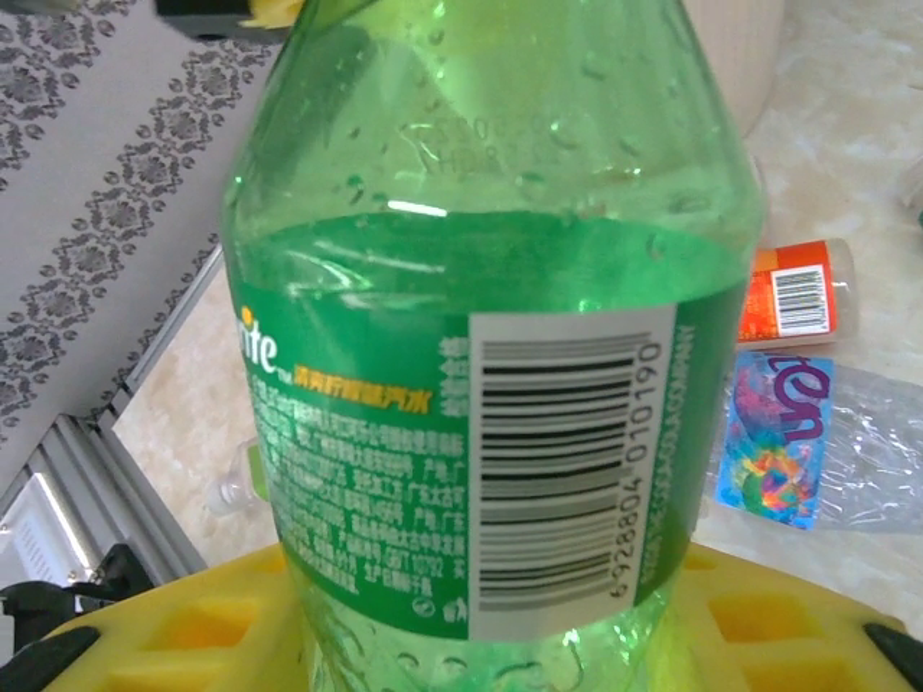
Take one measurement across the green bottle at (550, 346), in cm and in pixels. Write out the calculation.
Physical size ≈ 5.2 cm
Endpoints: (241, 346), (731, 346)
Apparent size = 731 - 241 = 490 px
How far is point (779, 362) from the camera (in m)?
0.31
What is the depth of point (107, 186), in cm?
59.5
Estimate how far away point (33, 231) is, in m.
0.57
